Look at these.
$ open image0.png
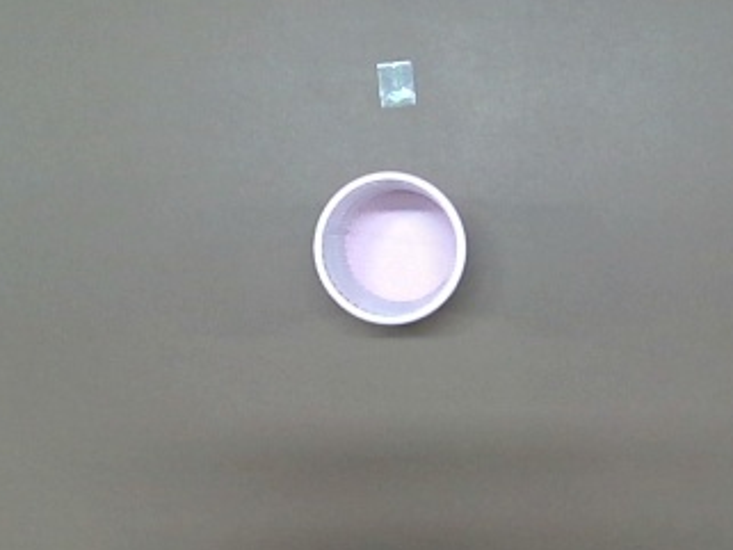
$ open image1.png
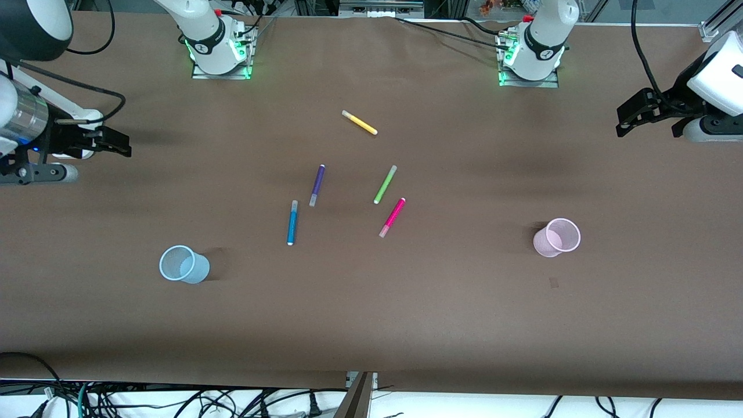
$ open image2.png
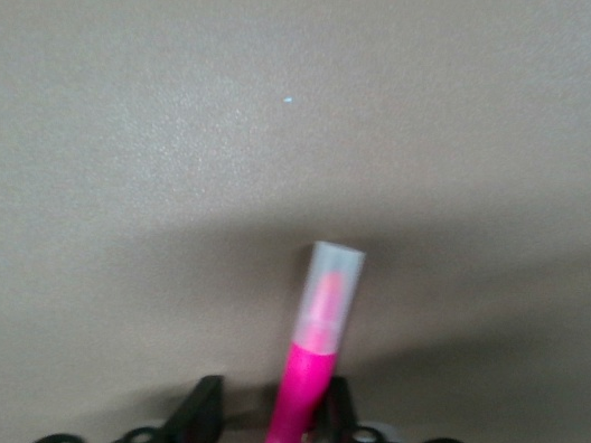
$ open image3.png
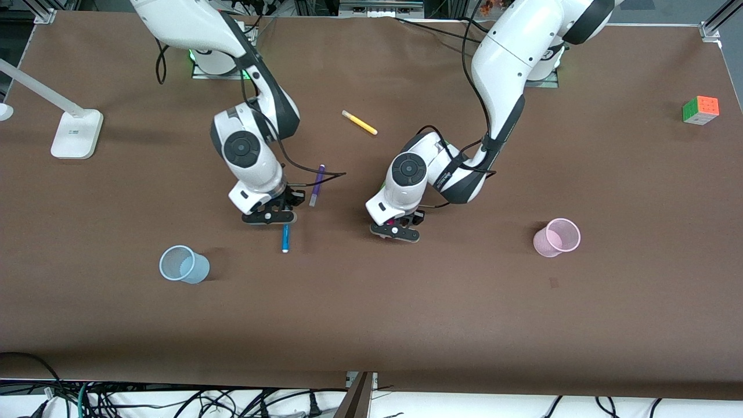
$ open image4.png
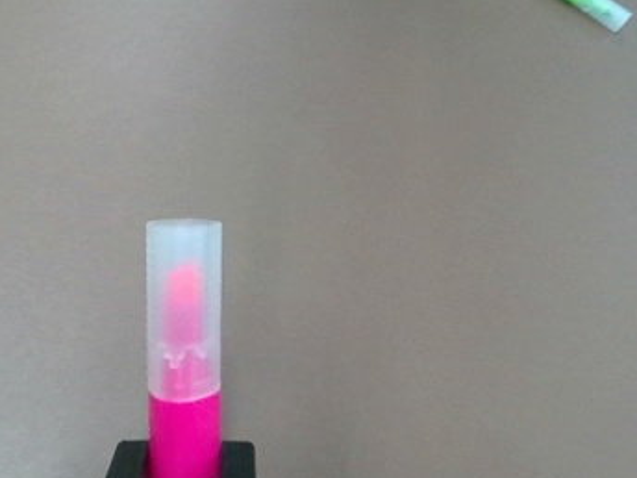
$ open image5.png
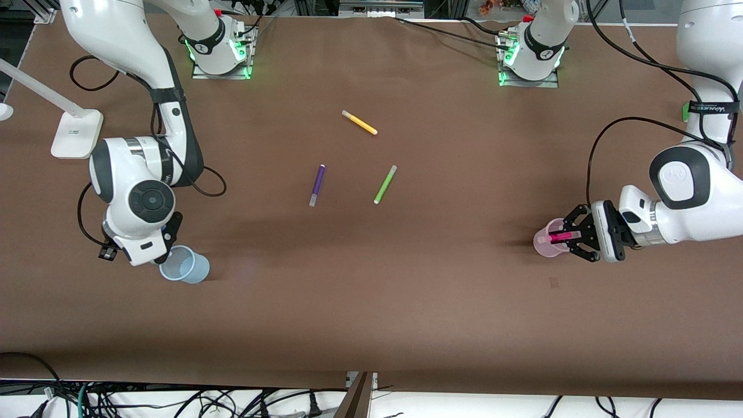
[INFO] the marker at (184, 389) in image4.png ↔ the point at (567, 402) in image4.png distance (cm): 28.4
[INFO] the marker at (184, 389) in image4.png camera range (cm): 14.7
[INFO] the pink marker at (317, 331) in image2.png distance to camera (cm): 13.0
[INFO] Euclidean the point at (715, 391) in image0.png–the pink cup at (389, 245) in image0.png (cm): 25.4
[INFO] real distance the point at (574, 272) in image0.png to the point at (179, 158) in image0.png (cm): 28.9
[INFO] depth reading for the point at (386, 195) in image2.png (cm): 14.5
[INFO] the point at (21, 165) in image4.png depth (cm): 34.6
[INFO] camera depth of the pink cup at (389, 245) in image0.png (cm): 62.4
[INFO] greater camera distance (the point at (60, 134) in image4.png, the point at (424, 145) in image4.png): point at (424, 145) in image4.png
